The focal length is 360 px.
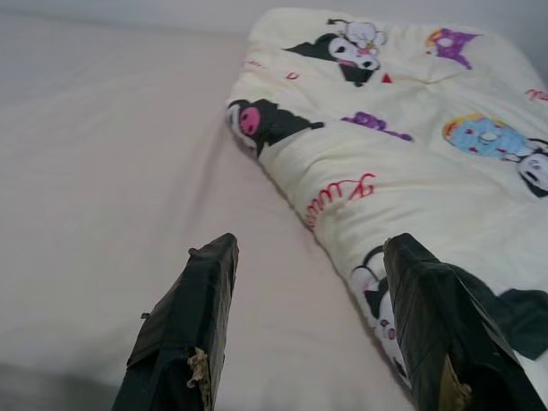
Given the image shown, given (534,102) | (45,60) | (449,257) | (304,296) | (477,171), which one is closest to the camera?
(449,257)

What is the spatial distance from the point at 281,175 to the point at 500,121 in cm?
40.6

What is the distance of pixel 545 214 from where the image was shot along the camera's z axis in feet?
1.25

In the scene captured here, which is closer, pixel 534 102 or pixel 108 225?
pixel 108 225

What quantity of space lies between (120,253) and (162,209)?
8.5 centimetres

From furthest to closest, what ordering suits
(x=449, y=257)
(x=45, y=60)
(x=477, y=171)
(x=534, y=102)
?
(x=45, y=60)
(x=534, y=102)
(x=477, y=171)
(x=449, y=257)

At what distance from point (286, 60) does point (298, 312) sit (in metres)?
0.52

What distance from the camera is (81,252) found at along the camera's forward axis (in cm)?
46.1

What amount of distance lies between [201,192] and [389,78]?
17.20 inches

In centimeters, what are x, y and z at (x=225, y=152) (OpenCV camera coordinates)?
(-8.1, -8.7, 60.6)

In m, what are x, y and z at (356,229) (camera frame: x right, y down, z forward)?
(0.089, 0.026, 0.394)

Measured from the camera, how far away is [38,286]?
16.81 inches

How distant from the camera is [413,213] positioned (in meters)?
0.38

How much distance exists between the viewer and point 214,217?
19.98 inches

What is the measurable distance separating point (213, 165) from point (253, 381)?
0.33 m

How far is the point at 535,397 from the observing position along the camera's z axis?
58mm

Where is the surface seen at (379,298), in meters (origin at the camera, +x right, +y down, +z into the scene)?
(0.101, 0.089, 0.349)

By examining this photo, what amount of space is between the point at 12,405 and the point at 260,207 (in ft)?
1.15

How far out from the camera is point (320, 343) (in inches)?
15.25

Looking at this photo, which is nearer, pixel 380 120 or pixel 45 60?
pixel 380 120

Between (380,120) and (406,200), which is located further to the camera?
(380,120)

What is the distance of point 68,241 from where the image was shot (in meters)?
0.47

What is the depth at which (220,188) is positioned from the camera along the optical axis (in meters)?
0.55
